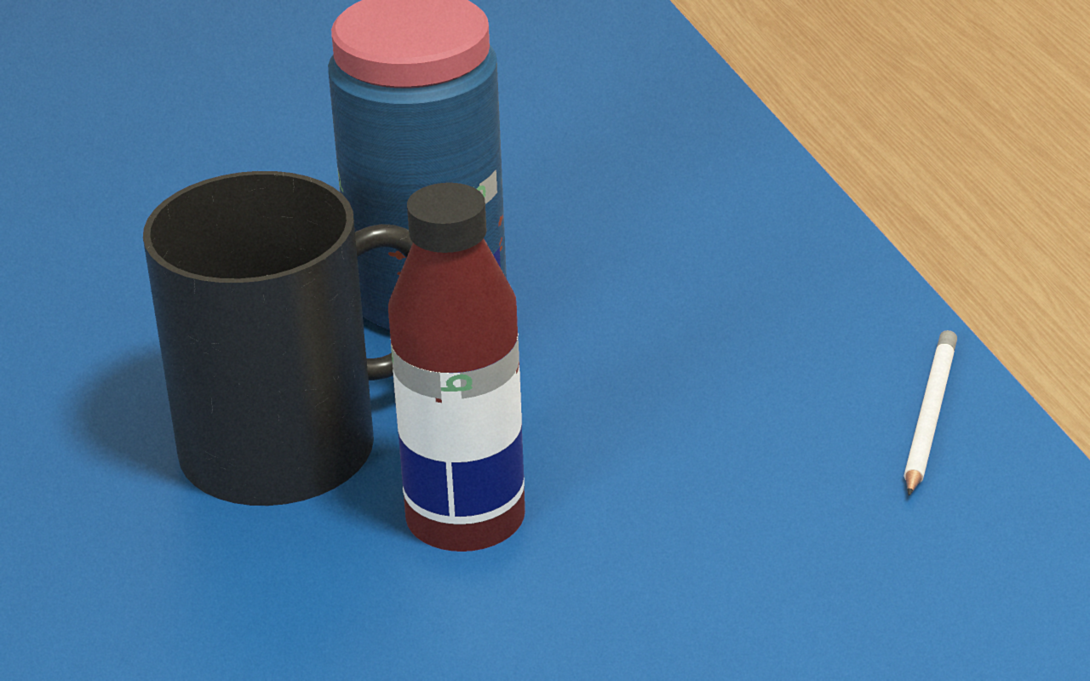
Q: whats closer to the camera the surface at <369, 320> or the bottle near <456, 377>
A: The nearer one is the bottle near <456, 377>.
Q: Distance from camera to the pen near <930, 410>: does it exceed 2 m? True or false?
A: false
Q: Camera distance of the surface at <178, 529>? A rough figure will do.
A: The camera is 0.90 m from the surface at <178, 529>.
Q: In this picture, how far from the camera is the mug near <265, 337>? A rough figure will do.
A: 0.87 m from the camera.
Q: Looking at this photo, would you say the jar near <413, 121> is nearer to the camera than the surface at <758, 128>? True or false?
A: true
